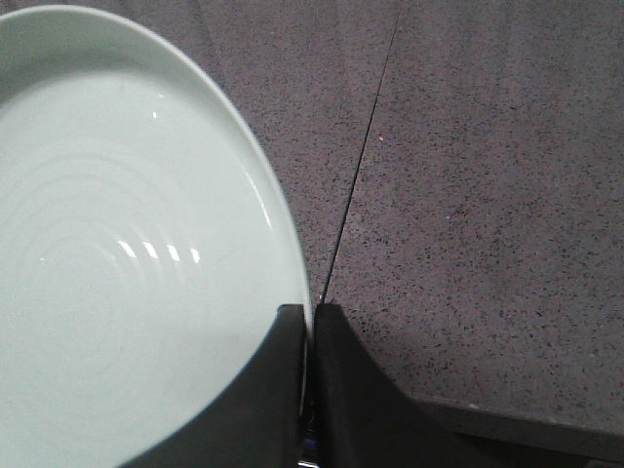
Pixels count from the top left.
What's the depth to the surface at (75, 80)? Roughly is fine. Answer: 17 cm
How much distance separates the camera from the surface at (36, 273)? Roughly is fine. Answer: 17 cm
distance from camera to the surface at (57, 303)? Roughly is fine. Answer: 16 cm
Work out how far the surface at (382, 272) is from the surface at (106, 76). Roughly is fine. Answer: 22 cm
